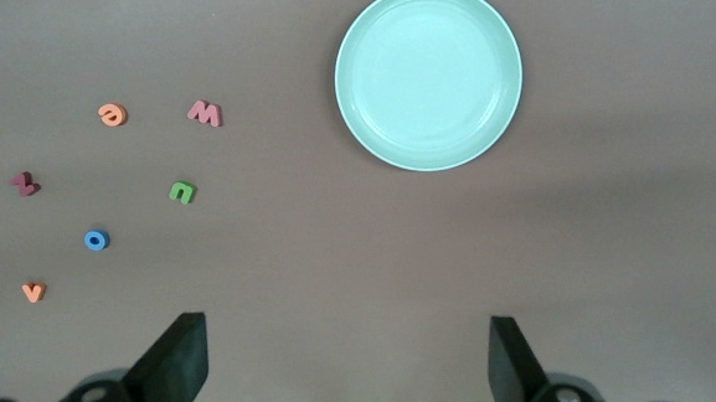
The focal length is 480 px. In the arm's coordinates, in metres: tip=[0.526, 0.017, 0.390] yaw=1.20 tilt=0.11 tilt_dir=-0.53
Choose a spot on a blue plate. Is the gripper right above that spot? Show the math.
Blue plate: pixel (428, 62)
Where the gripper would land: (376, 129)
Error right in the image ≈ 0.058 m
Error up in the image ≈ 0.073 m
Image right, in the arm's axes = (cos(yaw), sin(yaw)) = (cos(1.20), sin(1.20)) = (0.362, 0.932)
Image up, in the arm's axes = (-sin(yaw), cos(yaw)) = (-0.932, 0.362)
Move = error right × image right + error up × image up = 0.058 × (0.362, 0.932) + 0.073 × (-0.932, 0.362) = (-0.047, 0.080) m
New position = tip + move = (0.526, 0.017) + (-0.047, 0.080) = (0.479, 0.097) m
Length of the move = √((-0.047)² + 0.080²) = 0.093 m
Lined up (within 0.02 m)? 0.093 ≥ 0.02, so no
